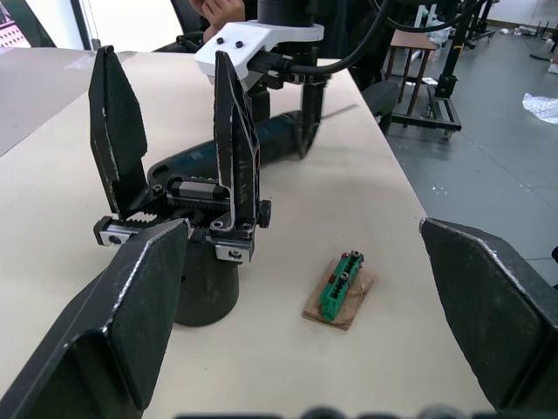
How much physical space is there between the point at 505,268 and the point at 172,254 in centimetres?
7.4

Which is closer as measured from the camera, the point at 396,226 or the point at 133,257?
the point at 133,257

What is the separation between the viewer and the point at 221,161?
0.14 m

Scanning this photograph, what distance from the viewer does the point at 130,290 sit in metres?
0.07

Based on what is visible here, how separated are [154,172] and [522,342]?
0.786 ft

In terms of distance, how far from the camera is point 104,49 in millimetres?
128

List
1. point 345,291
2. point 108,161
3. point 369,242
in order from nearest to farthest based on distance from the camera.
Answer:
1. point 108,161
2. point 345,291
3. point 369,242

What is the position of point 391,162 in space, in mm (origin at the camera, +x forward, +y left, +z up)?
(342, -114, 43)

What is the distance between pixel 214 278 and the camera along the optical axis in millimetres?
169

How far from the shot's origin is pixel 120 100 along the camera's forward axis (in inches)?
5.52

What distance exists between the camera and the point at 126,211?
0.538 ft

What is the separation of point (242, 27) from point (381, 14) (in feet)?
0.33

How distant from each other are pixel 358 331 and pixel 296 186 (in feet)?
0.48

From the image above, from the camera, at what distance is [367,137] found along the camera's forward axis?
38.7cm

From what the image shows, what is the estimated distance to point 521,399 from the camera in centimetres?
6.3

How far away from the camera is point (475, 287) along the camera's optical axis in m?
0.07

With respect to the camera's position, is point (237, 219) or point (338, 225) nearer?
point (237, 219)

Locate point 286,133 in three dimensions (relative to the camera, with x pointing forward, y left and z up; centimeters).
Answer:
(32.3, -0.9, 6.8)

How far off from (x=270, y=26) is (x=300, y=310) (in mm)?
197

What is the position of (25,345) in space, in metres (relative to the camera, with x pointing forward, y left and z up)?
(0.182, 0.133, -0.074)

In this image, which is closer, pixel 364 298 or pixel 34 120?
pixel 364 298

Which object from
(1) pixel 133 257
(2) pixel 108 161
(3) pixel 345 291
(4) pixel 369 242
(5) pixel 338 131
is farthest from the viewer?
(5) pixel 338 131

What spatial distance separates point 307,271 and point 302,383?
0.07m
